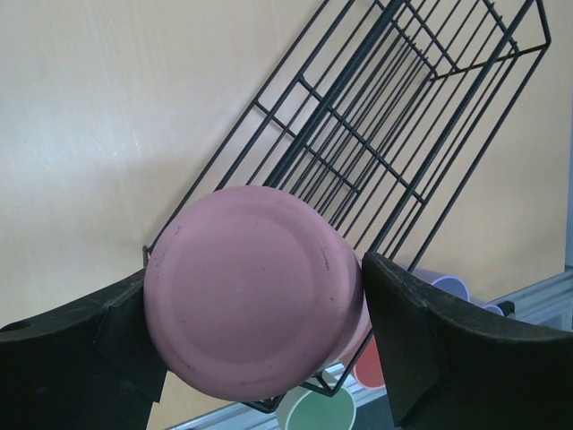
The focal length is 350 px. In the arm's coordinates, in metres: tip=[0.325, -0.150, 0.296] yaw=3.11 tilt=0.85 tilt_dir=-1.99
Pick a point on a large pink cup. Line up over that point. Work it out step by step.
Large pink cup: at (253, 290)
Going straight down, the gripper lands at: (275, 258)
Error right in the picture ≈ -0.021 m
Error up in the picture ≈ 0.000 m
Picture right, in the arm's axes = (cos(yaw), sin(yaw)) = (cos(3.11), sin(3.11)) = (-1.000, 0.032)
Picture up, in the arm's axes = (-sin(yaw), cos(yaw)) = (-0.032, -1.000)
Move = error right × picture right + error up × picture up = -0.021 × (-1.000, 0.032) + 0.000 × (-0.032, -1.000) = (0.021, -0.001) m
New position = tip + move = (0.325, -0.150) + (0.021, -0.001) = (0.346, -0.151) m
Distance to move = √(0.021² + (-0.001)²) = 0.021 m
Lined up before the move (within 0.02 m)? 0.021 ≥ 0.02, so no
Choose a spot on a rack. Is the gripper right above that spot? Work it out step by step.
Rack: at (390, 94)
Going straight down, the gripper lands at: (275, 258)
Error right in the picture ≈ 0.282 m
Error up in the picture ≈ 0.149 m
Picture right, in the arm's axes = (cos(yaw), sin(yaw)) = (cos(3.11), sin(3.11)) = (-1.000, 0.032)
Picture up, in the arm's axes = (-sin(yaw), cos(yaw)) = (-0.032, -1.000)
Move = error right × picture right + error up × picture up = 0.282 × (-1.000, 0.032) + 0.149 × (-0.032, -1.000) = (-0.287, -0.140) m
New position = tip + move = (0.325, -0.150) + (-0.287, -0.140) = (0.038, -0.290) m
Distance to move = √((-0.287)² + (-0.140)²) = 0.319 m
Lined up (within 0.02 m)? 0.319 ≥ 0.02, so no
